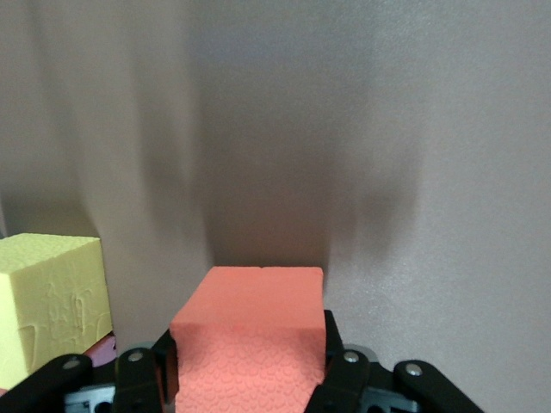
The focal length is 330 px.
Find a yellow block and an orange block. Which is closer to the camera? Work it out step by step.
Yellow block: pixel (54, 303), depth ≈ 17.6 cm
Orange block: pixel (247, 333), depth ≈ 12.0 cm
Depths: 12.0 < 17.6
Closer: orange block
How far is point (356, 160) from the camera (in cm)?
16.5
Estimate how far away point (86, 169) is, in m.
0.197
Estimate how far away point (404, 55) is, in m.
0.151
